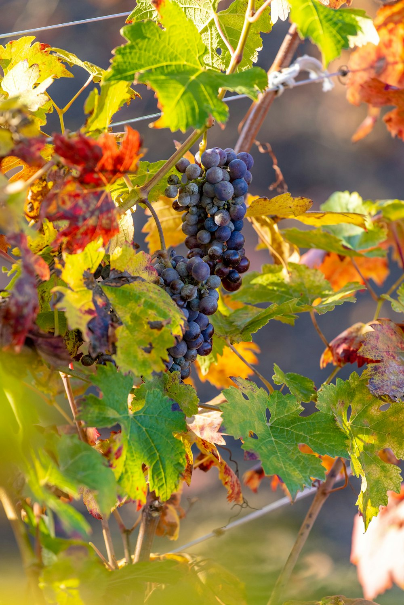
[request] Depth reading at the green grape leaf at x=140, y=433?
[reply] 54.4 cm
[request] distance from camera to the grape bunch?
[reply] 62.0 cm
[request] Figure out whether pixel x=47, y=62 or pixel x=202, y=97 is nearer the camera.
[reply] Pixel x=202, y=97
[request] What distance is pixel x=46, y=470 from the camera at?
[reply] 46.9 cm
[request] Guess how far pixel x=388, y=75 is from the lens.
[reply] 87.1 cm
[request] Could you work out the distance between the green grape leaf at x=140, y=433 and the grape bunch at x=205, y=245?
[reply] 17.9 cm
